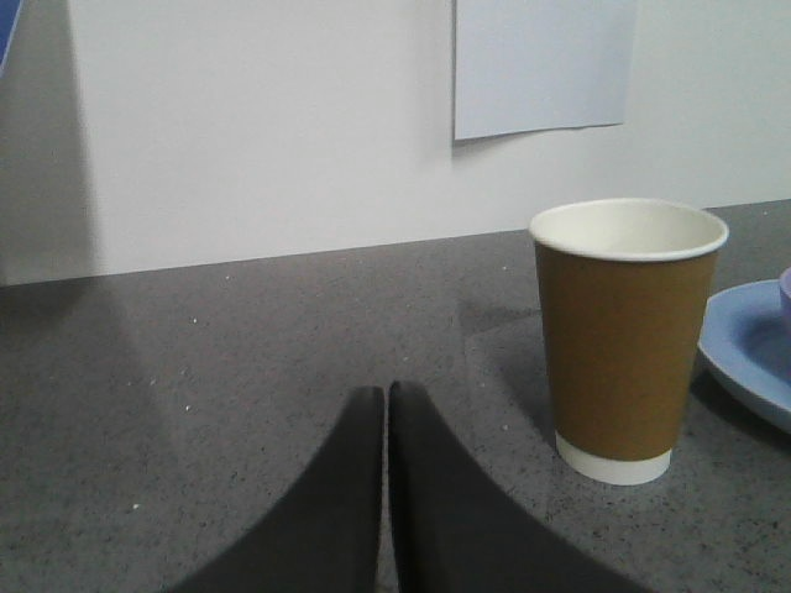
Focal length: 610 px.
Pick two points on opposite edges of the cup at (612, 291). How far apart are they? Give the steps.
True size ≈ 14.7 cm
Edges: (570, 464), (636, 198)
Size in the image = √((636 - 570)² + (464 - 198)²) = 274 px
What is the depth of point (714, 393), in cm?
38.2
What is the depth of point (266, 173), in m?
0.658
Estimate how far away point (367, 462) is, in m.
0.086
